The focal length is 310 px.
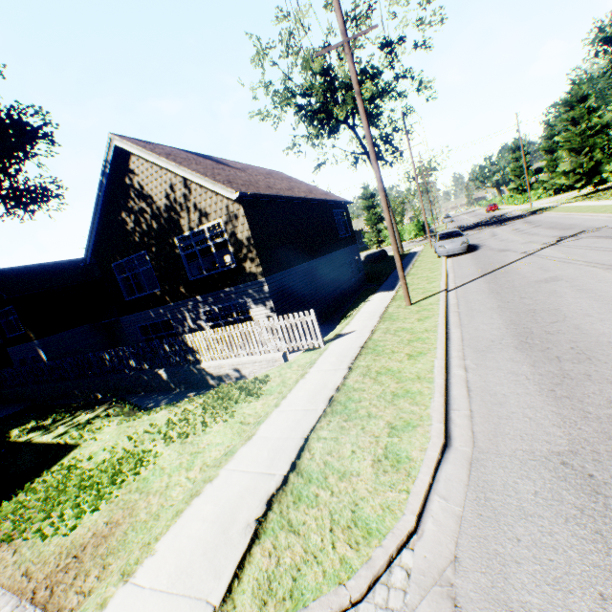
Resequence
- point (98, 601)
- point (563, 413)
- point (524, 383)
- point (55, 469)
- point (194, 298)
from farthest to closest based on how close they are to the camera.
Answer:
point (194, 298) > point (55, 469) > point (524, 383) > point (563, 413) > point (98, 601)

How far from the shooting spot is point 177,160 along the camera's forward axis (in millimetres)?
13367

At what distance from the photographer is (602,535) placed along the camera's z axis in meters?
2.64

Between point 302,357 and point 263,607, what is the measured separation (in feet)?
22.7

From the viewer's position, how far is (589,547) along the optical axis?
258 cm

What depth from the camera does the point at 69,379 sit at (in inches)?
658

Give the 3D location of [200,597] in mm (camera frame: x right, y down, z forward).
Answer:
(-1051, 2897, 3045)

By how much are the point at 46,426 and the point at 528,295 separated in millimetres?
15786

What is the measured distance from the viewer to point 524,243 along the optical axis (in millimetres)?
17297

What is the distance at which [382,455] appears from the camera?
4.21 metres

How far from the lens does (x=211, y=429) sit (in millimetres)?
6598

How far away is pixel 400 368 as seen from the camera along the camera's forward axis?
21.6 ft

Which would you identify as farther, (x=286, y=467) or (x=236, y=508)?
(x=286, y=467)

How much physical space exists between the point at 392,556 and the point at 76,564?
163 inches

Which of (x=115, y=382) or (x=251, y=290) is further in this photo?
(x=115, y=382)

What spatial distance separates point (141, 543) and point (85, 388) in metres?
15.4

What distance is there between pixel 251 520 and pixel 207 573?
0.66m

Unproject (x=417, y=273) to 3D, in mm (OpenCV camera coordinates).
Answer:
(6257, -1799, 17188)

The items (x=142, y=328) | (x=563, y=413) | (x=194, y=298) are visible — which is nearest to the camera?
(x=563, y=413)

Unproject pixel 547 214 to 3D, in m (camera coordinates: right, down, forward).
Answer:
(22.30, -8.44, 28.27)

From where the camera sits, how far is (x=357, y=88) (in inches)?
392

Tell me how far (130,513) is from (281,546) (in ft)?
9.42

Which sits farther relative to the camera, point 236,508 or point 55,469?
point 55,469
